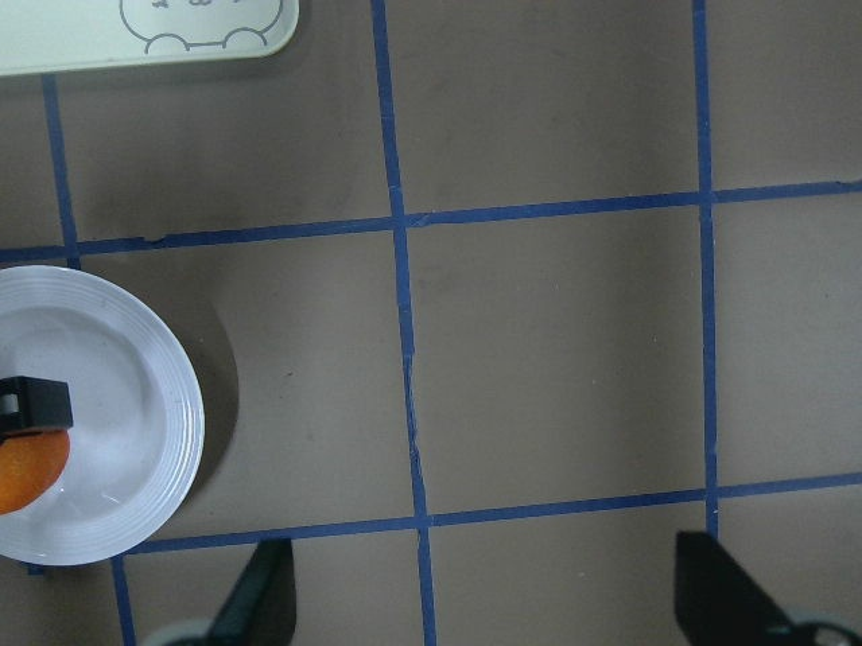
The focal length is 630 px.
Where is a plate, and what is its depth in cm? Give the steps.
Location: (73, 329)
Opposite edges: (101, 279), (101, 559)
Size in the image = 559 - 279 = 280 px
Actual size: about 20.8 cm
Depth = focal length * actual size / size in the image = 630 * 20.8 / 280 = 46.8 cm
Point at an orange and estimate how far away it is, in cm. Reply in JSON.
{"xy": [34, 458], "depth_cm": 40.4}
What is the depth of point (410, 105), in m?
0.467
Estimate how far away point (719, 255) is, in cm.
49.1
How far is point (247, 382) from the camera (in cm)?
48.6
